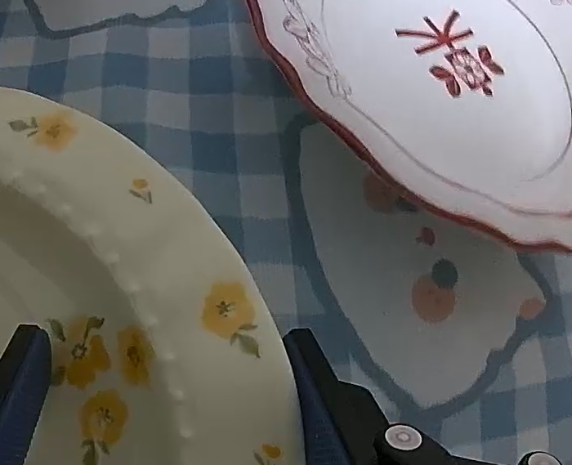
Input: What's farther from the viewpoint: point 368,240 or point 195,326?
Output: point 368,240
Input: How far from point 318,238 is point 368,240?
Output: ~17 mm
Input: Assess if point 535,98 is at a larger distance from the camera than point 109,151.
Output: Yes.
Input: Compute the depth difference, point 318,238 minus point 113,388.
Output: It's 44 mm farther away.
